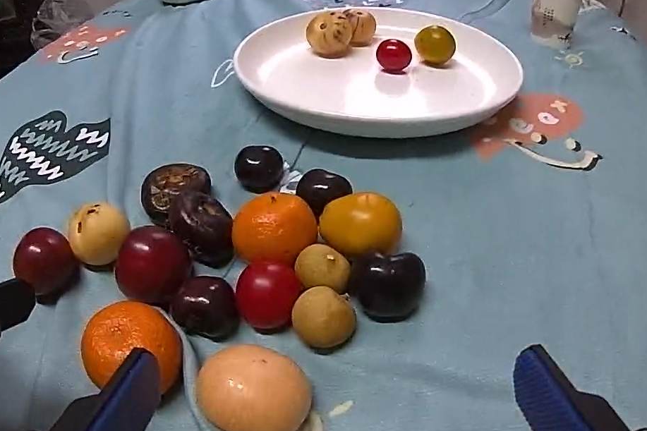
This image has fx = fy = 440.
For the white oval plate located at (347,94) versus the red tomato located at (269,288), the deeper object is the white oval plate.
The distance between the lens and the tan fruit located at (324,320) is 0.19 m.
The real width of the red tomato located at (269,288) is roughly 0.03 m.
